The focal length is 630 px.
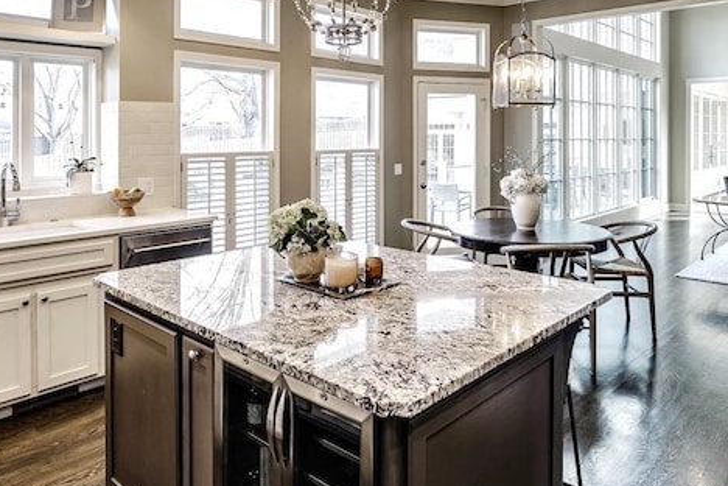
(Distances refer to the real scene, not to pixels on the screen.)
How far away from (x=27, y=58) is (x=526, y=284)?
11.4ft

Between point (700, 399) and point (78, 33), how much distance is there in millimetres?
4309

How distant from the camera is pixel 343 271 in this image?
223 cm

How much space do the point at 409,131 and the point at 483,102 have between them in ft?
3.21

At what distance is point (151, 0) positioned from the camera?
4313 mm

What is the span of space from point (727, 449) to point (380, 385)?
2335 millimetres

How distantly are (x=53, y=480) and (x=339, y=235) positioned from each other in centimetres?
166

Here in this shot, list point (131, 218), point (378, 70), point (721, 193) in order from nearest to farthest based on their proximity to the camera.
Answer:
point (131, 218)
point (378, 70)
point (721, 193)

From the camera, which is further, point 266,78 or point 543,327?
point 266,78

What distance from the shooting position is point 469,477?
5.36 feet

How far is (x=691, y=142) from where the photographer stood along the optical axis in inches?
505

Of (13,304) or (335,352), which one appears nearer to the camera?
(335,352)

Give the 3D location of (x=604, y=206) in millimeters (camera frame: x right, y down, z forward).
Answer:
(3856, -587, 10198)

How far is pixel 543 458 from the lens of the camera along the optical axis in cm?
199

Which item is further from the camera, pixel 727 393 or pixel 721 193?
pixel 721 193

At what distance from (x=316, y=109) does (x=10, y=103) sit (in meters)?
2.47

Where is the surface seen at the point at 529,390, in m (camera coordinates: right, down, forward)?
(0.49, 0.44, 1.88)

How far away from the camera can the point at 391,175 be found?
21.0 ft

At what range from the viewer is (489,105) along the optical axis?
6.90 meters

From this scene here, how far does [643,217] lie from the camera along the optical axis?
11364 mm

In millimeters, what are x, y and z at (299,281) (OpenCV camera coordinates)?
(-241, 142, 2356)

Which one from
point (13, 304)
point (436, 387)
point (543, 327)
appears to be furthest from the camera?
point (13, 304)

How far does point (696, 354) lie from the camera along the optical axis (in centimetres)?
425
